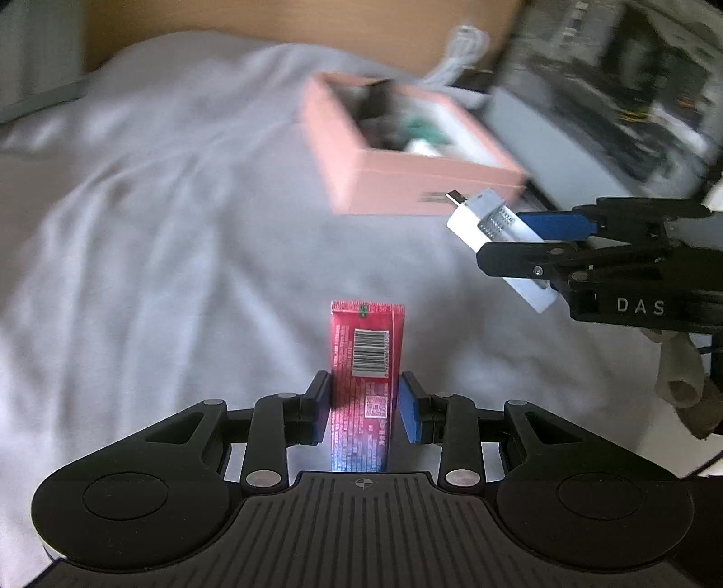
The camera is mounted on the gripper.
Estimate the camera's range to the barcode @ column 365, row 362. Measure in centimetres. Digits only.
13.9
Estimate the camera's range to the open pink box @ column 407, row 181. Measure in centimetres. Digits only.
26.4
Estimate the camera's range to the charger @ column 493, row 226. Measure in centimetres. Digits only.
16.8
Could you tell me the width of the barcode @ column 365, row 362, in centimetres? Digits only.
1.5
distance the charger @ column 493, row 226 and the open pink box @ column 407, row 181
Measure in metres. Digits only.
0.117
